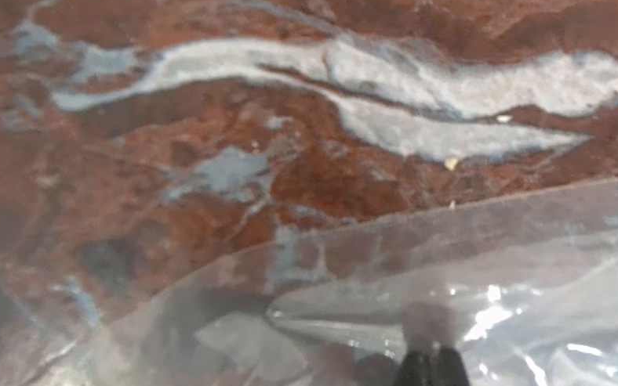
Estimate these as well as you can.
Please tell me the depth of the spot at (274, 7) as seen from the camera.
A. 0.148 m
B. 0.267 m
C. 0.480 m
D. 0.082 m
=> D. 0.082 m
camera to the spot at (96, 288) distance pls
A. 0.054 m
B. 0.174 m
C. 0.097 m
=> C. 0.097 m
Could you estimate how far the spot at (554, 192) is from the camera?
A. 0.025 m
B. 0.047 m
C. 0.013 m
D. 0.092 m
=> D. 0.092 m
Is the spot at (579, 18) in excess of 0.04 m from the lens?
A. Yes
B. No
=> A. Yes
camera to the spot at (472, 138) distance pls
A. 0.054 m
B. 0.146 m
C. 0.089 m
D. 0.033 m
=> C. 0.089 m
